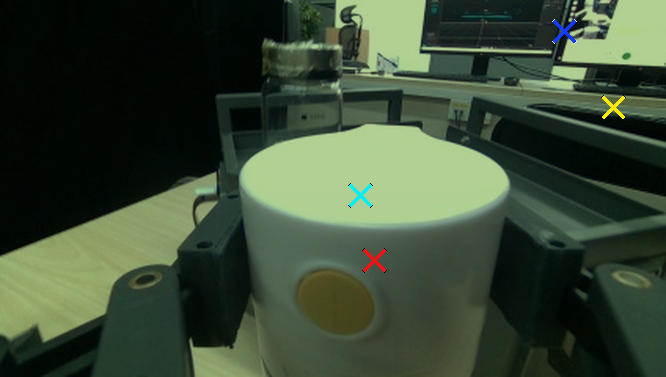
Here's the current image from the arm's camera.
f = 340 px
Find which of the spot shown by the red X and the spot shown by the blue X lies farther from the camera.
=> spot shown by the blue X
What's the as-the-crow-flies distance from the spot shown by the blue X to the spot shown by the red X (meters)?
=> 1.93
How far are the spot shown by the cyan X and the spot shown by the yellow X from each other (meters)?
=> 1.64
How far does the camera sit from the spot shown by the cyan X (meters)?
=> 0.07
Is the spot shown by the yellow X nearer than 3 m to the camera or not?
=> yes
